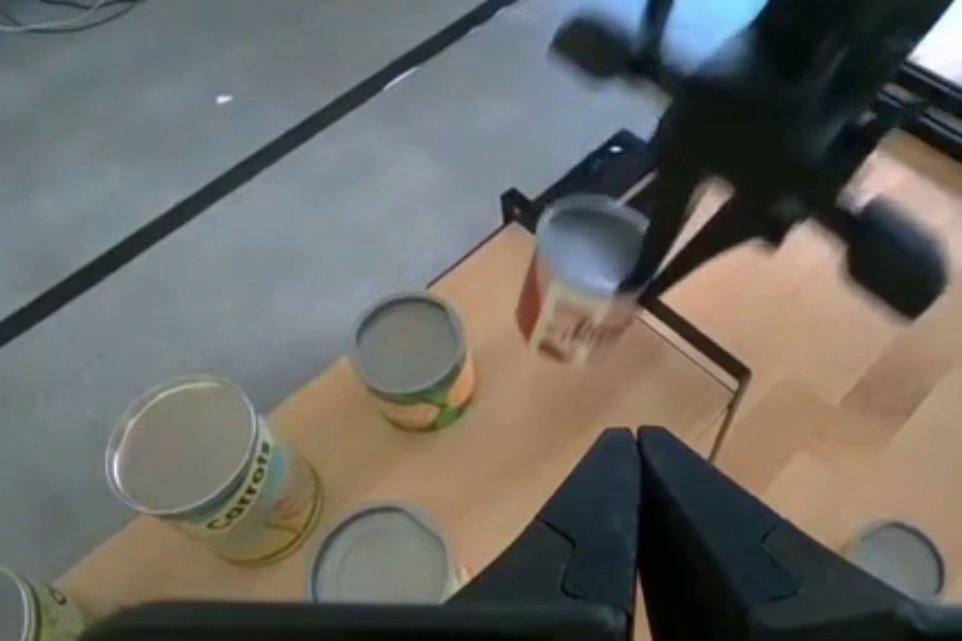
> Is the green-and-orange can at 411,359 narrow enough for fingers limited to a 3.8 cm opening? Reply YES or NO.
NO.
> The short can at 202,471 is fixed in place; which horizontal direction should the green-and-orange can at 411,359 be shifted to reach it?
Left.
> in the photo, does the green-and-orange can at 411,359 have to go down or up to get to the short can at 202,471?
Down.
